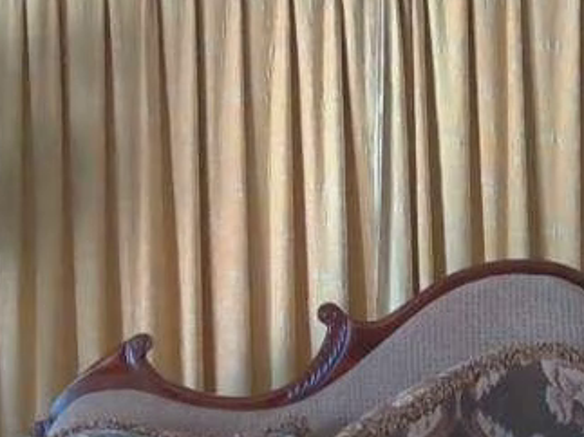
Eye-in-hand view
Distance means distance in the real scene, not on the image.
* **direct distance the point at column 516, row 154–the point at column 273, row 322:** 103 cm.
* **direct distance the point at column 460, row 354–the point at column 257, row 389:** 91 cm.
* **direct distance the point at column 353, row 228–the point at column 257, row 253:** 35 cm.
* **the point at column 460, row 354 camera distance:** 185 cm.
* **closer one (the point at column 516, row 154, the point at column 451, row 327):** The point at column 451, row 327.
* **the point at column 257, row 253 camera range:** 256 cm.
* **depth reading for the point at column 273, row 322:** 254 cm.
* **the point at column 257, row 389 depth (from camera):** 251 cm.
